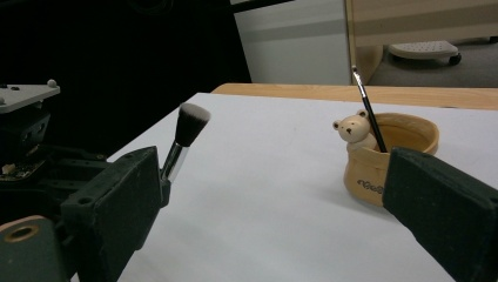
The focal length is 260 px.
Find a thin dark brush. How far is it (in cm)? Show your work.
Position in the image: (194, 116)
Edges: (179, 143), (198, 106)
Size in pixels = sqrt((198 - 179)^2 + (143 - 106)^2) = 42 px
True size: about 3.2 cm
Depth = focal length * true size / size in pixels = 260 * 3.2 / 42 = 19.8 cm
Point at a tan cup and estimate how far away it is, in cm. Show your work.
Position in the image: (409, 132)
Edges: (348, 190), (421, 118)
Size in pixels = sqrt((421 - 348)^2 + (190 - 118)^2) = 103 px
True size: about 10.1 cm
Depth = focal length * true size / size in pixels = 260 * 10.1 / 103 = 25.5 cm
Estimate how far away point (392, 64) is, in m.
1.804
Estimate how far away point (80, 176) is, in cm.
21.1
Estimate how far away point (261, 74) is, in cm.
189.9
